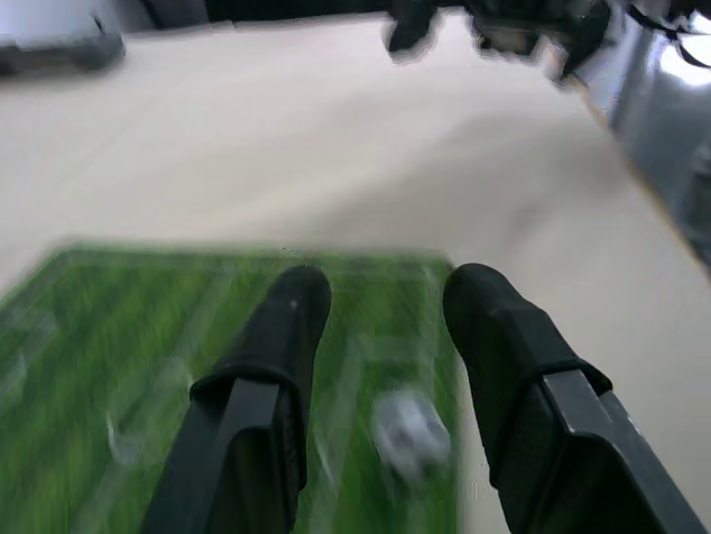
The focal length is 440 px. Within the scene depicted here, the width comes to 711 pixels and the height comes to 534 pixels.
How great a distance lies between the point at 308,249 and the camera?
0.253 m

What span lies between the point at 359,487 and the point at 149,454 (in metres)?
0.082

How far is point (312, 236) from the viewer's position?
10.35 inches

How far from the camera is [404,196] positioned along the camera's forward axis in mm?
282

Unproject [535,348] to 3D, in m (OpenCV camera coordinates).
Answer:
(0.028, 0.013, 0.068)

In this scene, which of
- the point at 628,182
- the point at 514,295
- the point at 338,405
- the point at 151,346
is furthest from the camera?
the point at 628,182

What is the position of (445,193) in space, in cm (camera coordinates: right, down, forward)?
(5.7, -4.6, 27.9)

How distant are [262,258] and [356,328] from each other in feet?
0.259

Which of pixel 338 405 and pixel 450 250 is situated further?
pixel 450 250

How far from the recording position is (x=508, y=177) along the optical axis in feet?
0.935

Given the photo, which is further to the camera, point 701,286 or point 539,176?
point 539,176

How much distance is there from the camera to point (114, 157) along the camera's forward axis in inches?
15.11

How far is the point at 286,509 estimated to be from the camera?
7.4cm

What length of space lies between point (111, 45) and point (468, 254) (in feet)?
2.035

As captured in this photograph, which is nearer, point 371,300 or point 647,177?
point 371,300

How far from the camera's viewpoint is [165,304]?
23.3cm

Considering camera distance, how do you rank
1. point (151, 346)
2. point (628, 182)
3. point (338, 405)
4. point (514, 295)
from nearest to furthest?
point (514, 295) < point (338, 405) < point (151, 346) < point (628, 182)

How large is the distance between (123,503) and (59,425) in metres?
0.054

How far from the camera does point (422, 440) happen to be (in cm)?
15.7

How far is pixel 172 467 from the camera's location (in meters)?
0.063

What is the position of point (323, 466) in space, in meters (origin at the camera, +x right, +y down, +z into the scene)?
(-0.011, 0.070, 0.155)

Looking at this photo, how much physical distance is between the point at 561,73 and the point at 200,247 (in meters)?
0.247

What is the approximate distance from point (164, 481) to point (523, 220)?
231 millimetres
